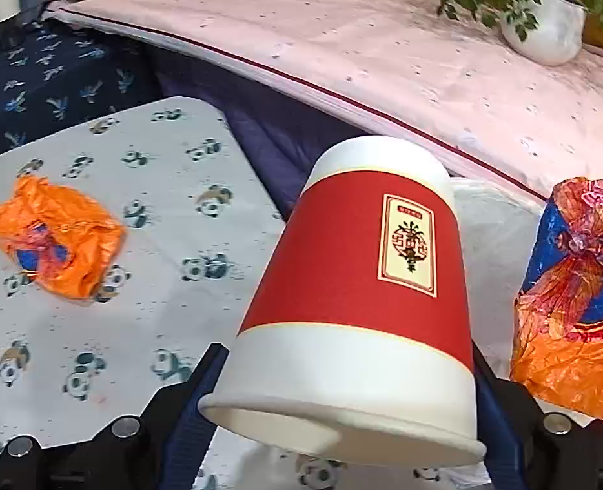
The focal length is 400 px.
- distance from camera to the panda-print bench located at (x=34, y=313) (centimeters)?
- About 25.5 cm
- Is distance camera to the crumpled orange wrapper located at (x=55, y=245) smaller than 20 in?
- Yes
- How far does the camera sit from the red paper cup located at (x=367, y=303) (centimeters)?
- About 7.6 cm
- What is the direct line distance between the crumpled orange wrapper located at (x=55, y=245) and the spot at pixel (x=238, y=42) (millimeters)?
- About 339 mm
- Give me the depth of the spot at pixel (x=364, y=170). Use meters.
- About 0.105 m
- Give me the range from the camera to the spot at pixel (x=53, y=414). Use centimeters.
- About 21.0 cm
